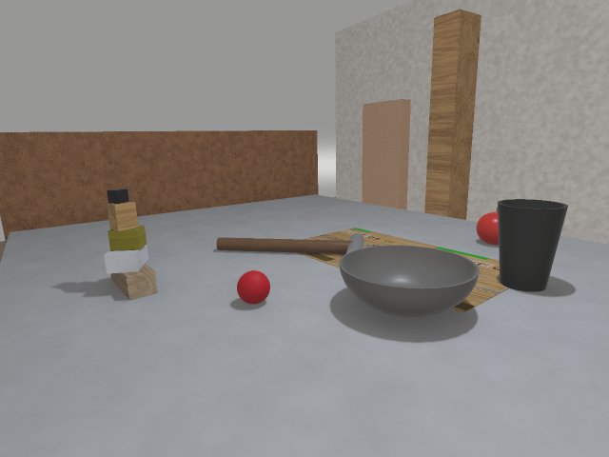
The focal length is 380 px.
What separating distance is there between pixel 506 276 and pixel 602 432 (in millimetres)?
273

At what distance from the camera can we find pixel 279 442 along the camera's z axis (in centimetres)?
26.3

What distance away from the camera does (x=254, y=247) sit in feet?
2.309

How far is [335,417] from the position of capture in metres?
0.285

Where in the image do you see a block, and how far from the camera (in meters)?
(127, 239), 0.526 meters

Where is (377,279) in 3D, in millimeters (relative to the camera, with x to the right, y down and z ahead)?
(100, 70, 522)

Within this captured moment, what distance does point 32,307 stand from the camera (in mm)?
496

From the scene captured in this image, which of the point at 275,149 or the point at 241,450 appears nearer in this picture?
the point at 241,450

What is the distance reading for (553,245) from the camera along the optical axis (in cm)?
48.4

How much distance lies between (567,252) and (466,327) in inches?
15.20

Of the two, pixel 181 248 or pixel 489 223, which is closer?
pixel 489 223

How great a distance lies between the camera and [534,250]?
19.09 inches

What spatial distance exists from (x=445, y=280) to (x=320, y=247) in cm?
24.6

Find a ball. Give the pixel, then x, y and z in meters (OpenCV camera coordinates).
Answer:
(253,287), at (-0.063, 0.072, 0.466)

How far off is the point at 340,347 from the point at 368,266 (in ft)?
0.557

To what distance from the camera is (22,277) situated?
61.0 cm

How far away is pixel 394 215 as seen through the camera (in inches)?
40.37

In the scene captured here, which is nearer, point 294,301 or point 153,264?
point 294,301

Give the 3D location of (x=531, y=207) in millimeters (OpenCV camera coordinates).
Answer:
(322, -30, 537)
